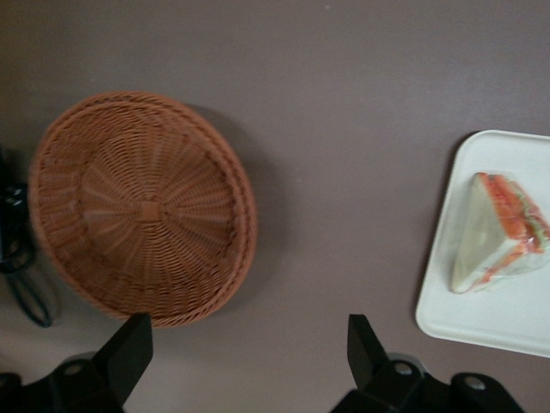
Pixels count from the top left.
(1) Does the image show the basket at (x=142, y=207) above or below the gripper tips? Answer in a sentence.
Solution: The basket at (x=142, y=207) appears above the gripper tips in the image.
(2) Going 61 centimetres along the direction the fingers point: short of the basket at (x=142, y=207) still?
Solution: No
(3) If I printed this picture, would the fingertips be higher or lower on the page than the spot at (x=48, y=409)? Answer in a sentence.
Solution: The fingertips are higher in the picture.
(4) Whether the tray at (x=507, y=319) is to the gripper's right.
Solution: Yes
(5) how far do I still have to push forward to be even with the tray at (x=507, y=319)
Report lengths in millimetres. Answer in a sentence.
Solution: The forward distance from the fingertips along the gripper's pointing direction to the tray at (x=507, y=319) is 240 millimetres.
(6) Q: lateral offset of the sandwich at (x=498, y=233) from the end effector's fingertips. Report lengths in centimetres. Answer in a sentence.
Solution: In the left-right direction, the sandwich at (x=498, y=233) is displaced from the claw by 23.8 centimetres to the right.
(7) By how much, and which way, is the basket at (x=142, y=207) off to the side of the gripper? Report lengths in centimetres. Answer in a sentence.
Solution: The left-right offset of the basket at (x=142, y=207) with respect to the end effector is 16.6 centimetres to the left.
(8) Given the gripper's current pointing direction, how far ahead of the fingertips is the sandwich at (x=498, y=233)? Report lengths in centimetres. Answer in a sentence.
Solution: Projected onto the approach axis, the distance from the fingertips to the sandwich at (x=498, y=233) comes to 17.4 centimetres.
